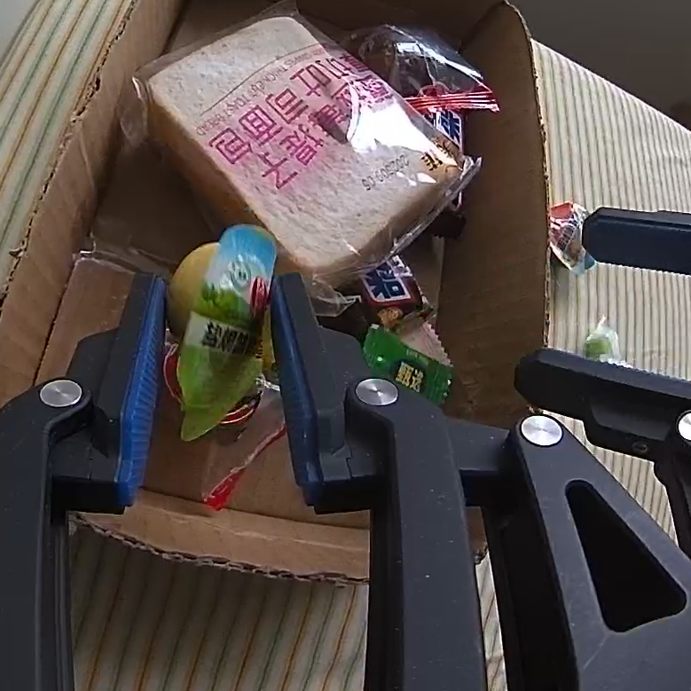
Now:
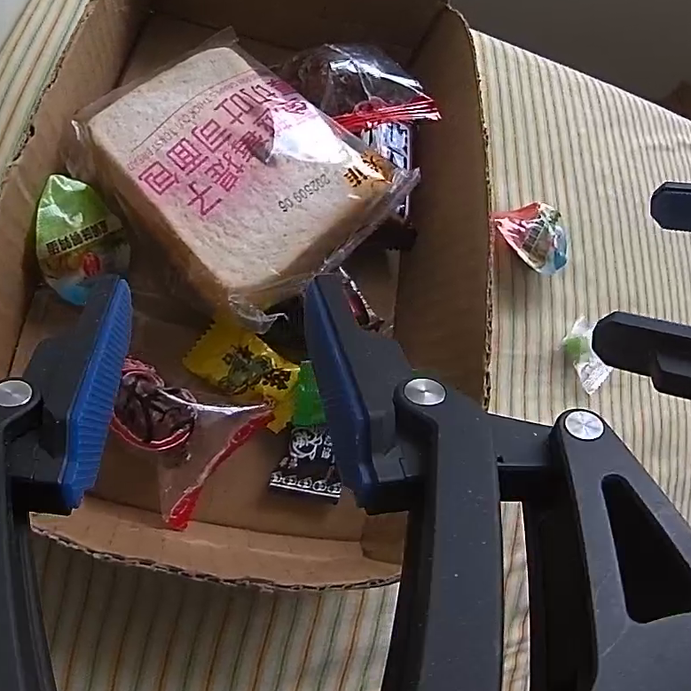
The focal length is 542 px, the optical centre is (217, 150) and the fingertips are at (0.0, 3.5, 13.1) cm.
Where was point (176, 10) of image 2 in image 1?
out of view
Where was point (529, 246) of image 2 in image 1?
[563, 245]
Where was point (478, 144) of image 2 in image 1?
[535, 138]
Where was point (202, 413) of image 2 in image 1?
[266, 391]
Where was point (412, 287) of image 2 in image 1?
[459, 277]
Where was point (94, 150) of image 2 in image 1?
[153, 111]
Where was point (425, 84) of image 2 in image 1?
[484, 75]
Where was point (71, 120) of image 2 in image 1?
[132, 77]
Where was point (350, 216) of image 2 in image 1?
[423, 200]
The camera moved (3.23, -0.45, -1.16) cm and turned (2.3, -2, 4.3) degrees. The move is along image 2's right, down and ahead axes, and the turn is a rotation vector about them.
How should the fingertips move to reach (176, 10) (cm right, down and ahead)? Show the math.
Match in image 1: out of view, so can't triangulate
Depth by eye ≈ 29.9 cm
Right of the camera ≈ -2.4 cm
Down from the camera ≈ -7.9 cm
From the fingertips = (right, down, depth) − fingertips = (-2.4, -7.9, 29.9) − (0.0, 3.5, 13.1) = (-2.4, -11.4, 16.8) cm
Between the fingers? no
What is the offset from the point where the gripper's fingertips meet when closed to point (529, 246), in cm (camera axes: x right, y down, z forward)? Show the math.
Match in image 1: (563, 245)
Lens distortion: too large to triangulate
Depth by eye ≈ 23.9 cm
Right of the camera ≈ 15.8 cm
Down from the camera ≈ 4.9 cm
From the fingertips = (right, down, depth) − fingertips = (15.8, 4.9, 23.9) − (0.0, 3.5, 13.1) = (15.8, 1.4, 10.8) cm
Between the fingers? no
